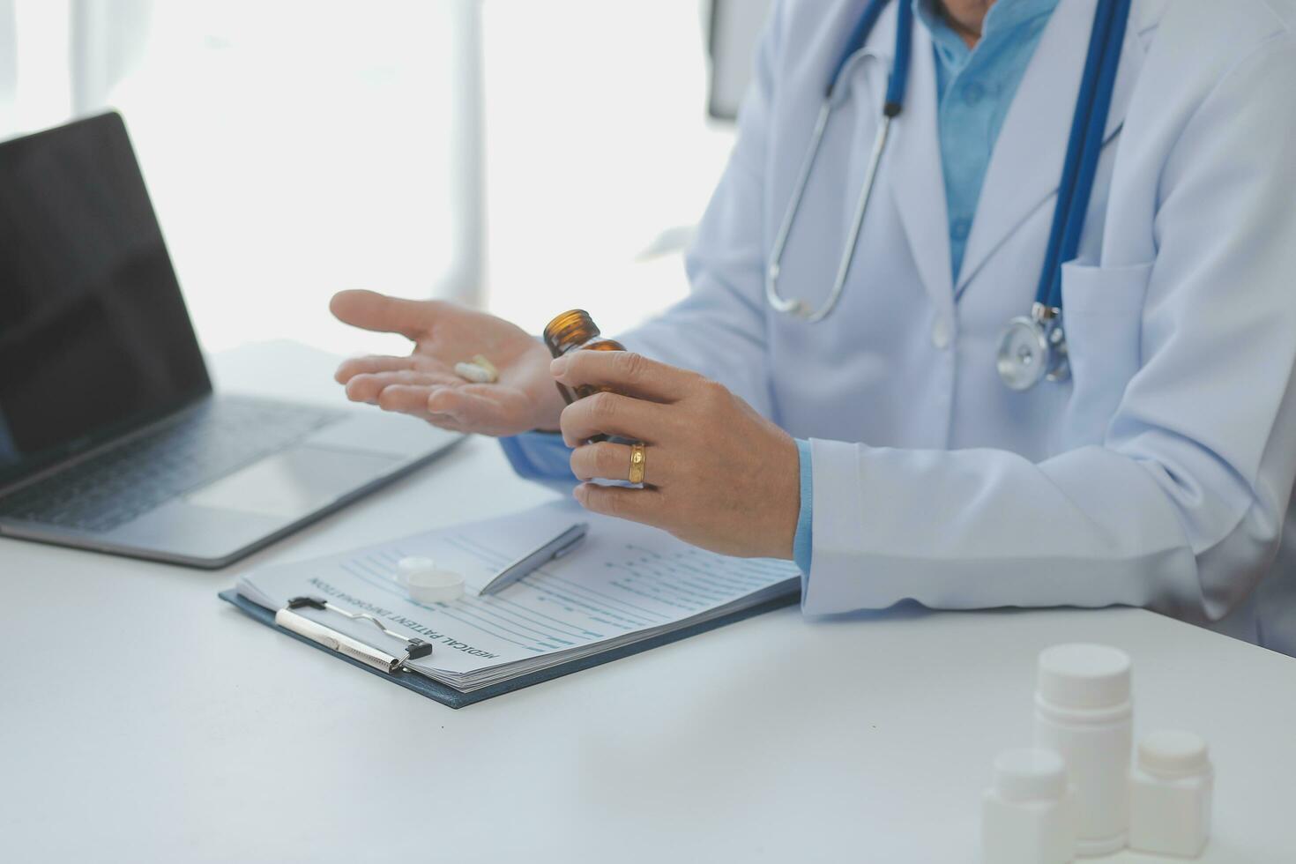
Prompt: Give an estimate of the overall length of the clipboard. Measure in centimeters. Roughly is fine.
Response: 30

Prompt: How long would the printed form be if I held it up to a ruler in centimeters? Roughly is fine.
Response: 32

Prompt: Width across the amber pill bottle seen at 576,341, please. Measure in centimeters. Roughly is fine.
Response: 5

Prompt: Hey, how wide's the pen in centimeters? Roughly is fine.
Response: 1

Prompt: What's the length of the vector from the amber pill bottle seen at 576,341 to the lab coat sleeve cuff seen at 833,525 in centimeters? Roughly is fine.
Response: 18

